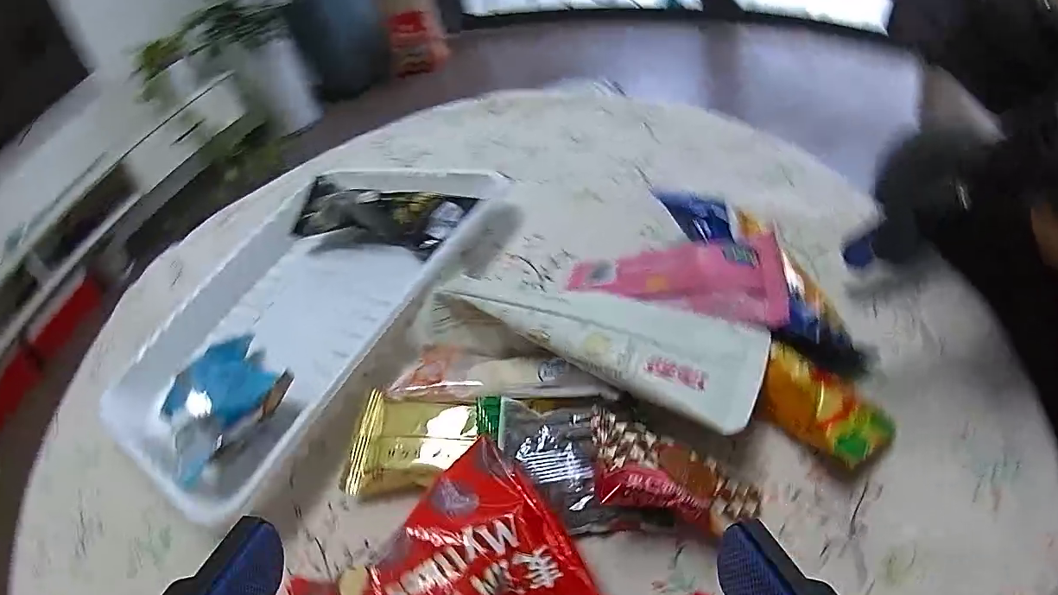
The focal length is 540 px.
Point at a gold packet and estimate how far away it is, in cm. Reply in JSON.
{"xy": [408, 444], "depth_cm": 23.1}
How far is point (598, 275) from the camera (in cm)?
26.5
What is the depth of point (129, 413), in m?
0.312
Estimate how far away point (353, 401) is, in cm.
27.9
